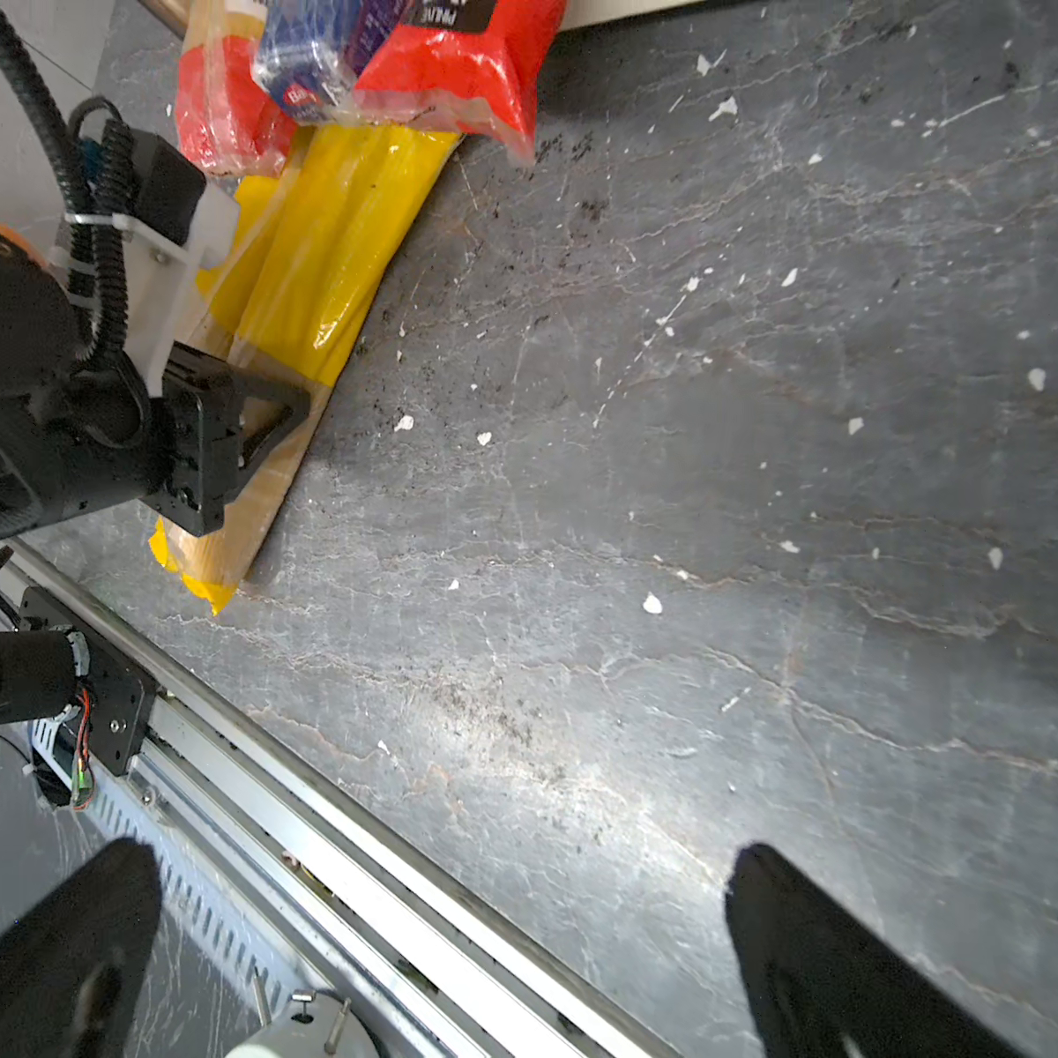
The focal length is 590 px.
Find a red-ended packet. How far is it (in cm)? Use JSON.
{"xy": [452, 75], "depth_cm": 20.9}
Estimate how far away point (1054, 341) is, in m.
0.19
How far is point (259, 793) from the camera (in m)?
0.36
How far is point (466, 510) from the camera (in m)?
0.30
